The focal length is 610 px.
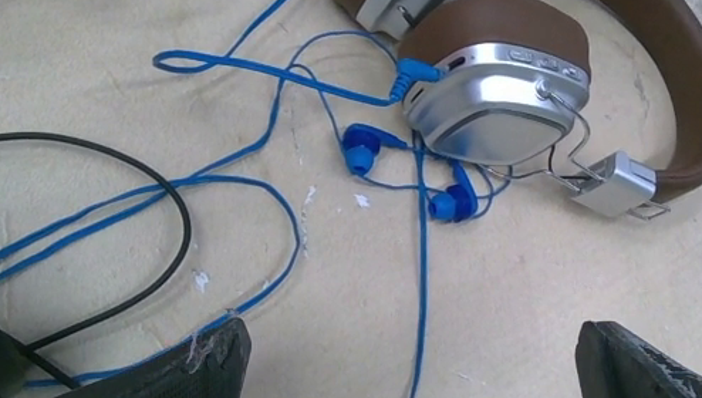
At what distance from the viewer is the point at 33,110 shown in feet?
0.787

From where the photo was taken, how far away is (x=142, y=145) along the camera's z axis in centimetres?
24.5

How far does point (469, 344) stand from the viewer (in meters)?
0.249

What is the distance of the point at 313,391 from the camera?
0.227 metres

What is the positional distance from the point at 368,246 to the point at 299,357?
0.053 m

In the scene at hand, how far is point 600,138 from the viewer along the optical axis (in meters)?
0.311

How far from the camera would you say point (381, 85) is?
285 mm

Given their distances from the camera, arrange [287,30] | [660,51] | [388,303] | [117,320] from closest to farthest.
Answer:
[117,320]
[388,303]
[287,30]
[660,51]

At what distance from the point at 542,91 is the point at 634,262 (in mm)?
120

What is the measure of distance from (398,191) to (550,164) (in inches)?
2.90

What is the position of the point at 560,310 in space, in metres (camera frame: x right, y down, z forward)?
(0.096, 0.051, 0.267)

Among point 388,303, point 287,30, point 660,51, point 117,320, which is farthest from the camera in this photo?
point 660,51

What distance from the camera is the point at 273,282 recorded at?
0.239 meters

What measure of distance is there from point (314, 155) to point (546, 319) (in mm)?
124

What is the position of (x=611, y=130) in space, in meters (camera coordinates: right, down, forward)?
(0.141, -0.038, 0.316)

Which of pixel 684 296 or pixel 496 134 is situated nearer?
pixel 496 134

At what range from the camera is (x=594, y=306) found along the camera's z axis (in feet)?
0.894

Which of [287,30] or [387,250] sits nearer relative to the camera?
[387,250]

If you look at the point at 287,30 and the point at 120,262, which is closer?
the point at 120,262

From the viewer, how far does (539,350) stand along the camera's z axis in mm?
257

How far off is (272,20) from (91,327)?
146 mm

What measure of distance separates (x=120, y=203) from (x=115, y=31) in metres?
0.071

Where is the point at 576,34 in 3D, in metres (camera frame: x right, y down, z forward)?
(0.089, -0.065, 0.234)
